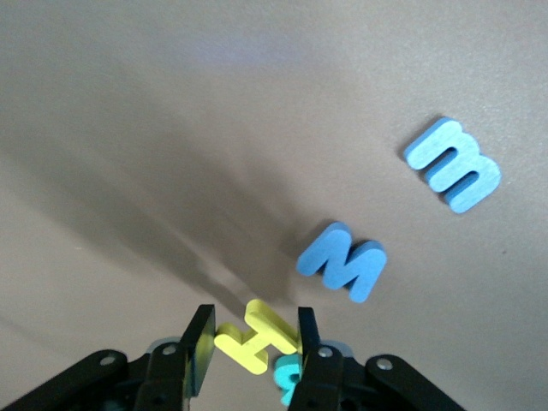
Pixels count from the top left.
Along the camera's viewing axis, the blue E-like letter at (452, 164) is 13.4 cm out.
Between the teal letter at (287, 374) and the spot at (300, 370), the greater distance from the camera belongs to the teal letter at (287, 374).
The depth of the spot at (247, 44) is 13.4 cm.
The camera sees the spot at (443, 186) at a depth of 13.8 cm.
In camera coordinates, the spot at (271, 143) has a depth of 14.8 cm.
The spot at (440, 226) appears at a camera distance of 15.2 cm.
